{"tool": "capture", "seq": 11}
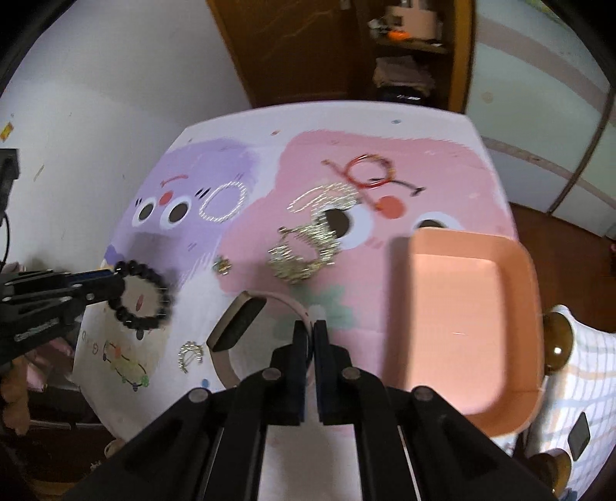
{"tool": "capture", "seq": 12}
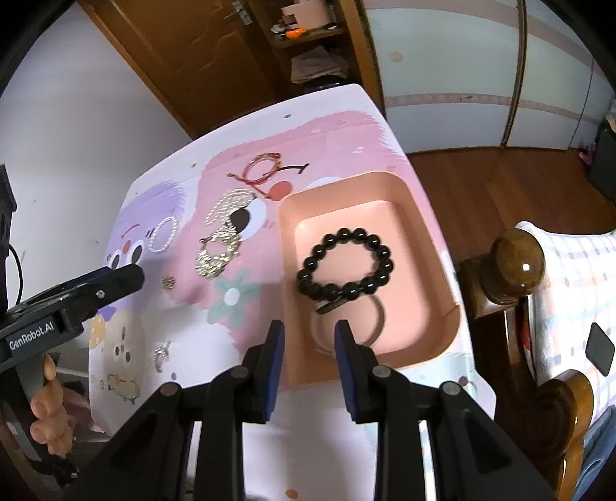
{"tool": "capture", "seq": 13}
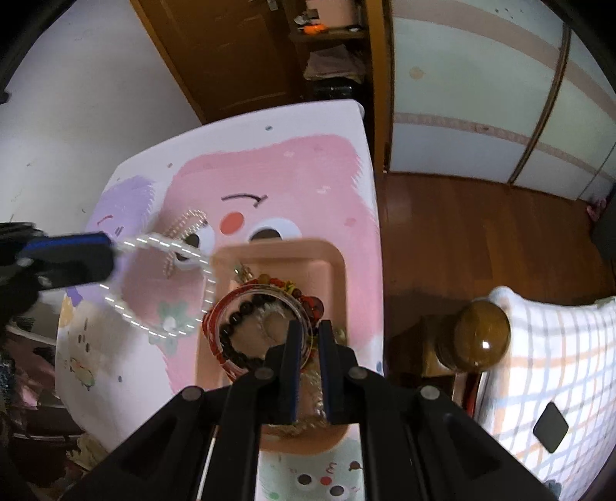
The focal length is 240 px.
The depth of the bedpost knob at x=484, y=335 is 0.252m.
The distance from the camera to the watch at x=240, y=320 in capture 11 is 0.126m.
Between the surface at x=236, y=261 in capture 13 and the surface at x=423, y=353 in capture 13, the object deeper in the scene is the surface at x=423, y=353 in capture 13.
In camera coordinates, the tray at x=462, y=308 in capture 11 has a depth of 0.189m.
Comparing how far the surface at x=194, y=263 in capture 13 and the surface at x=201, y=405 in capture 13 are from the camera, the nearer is the surface at x=201, y=405 in capture 13.
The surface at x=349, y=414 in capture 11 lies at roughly 0.066m from the camera.
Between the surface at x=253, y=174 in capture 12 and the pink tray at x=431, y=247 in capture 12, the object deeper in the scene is the surface at x=253, y=174 in capture 12.
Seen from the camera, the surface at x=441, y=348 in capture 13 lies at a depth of 0.325m.
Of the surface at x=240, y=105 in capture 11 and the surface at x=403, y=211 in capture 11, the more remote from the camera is the surface at x=240, y=105 in capture 11.
